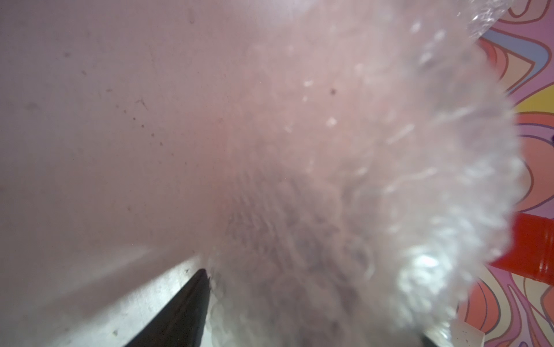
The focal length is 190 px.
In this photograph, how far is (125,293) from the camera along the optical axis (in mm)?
89

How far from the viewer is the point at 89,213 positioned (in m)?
0.077

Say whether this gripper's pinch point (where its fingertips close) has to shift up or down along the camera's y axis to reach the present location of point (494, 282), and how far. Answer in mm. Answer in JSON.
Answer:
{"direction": "down", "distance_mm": 218}

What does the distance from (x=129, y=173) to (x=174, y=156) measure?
1.9 cm

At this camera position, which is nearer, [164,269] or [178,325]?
[178,325]

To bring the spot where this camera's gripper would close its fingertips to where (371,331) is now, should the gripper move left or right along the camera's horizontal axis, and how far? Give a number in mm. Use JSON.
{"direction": "right", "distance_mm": 40}

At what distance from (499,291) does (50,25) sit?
83.9 centimetres

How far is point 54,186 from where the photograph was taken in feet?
0.230

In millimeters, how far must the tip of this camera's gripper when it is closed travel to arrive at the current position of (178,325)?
45

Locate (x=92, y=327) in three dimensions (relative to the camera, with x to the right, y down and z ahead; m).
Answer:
(-0.079, 0.063, 0.083)

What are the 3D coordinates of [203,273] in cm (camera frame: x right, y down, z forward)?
(-3.4, 4.4, 8.9)

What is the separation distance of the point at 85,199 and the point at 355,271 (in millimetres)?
129

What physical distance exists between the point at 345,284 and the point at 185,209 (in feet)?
0.303

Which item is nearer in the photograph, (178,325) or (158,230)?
(178,325)

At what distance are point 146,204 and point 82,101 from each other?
44 millimetres

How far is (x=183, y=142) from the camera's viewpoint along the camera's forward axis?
94 millimetres

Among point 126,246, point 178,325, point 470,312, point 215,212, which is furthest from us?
point 470,312

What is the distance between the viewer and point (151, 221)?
91 mm

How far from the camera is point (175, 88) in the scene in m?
0.089

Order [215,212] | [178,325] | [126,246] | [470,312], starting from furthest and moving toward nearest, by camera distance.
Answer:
[470,312] > [215,212] > [126,246] > [178,325]

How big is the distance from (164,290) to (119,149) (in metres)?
0.068

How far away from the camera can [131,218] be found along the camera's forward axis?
8.6 centimetres

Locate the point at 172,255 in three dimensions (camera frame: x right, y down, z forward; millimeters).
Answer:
(-53, 41, 99)

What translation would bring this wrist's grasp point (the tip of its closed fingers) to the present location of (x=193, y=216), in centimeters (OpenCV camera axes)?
(-4.4, -2.8, 0.7)

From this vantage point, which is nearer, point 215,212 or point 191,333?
point 191,333

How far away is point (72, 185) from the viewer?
7.3cm

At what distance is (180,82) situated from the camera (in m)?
0.090
